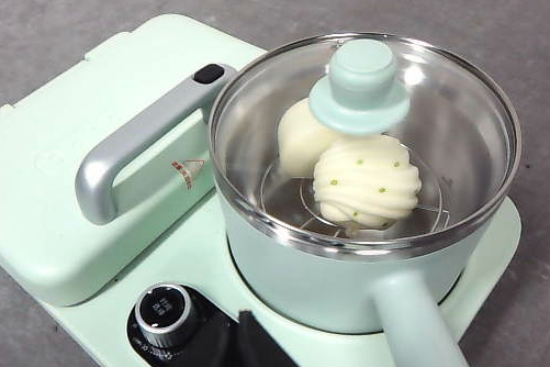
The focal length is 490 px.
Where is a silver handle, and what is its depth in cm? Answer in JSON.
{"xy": [98, 170], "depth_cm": 29.3}
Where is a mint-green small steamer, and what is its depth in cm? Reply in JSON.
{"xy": [329, 277], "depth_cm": 23.7}
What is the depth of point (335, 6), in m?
0.599
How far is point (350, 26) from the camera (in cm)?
57.0
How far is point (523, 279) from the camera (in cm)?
35.9
